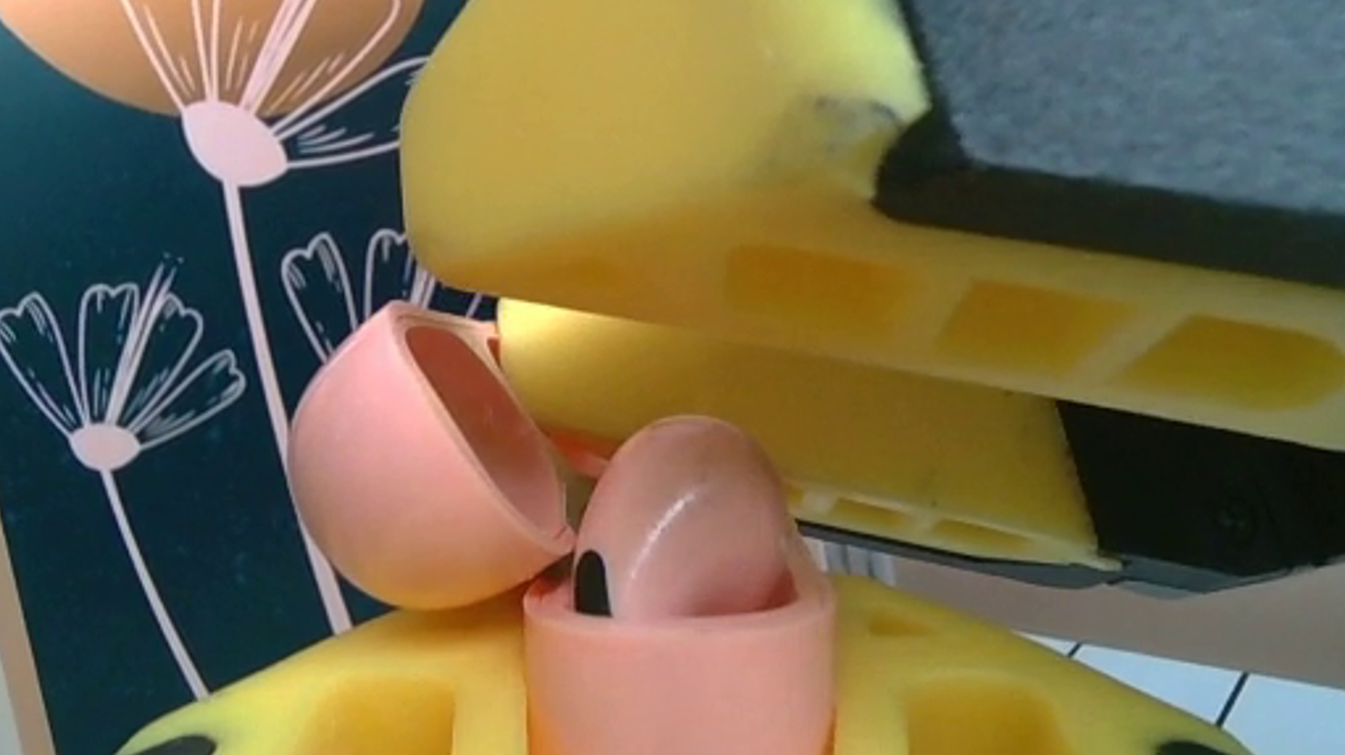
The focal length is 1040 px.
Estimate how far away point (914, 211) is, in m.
0.047
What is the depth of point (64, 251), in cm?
47.3
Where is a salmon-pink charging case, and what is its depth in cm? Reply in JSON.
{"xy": [427, 487], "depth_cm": 7.7}
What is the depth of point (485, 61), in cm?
6.6
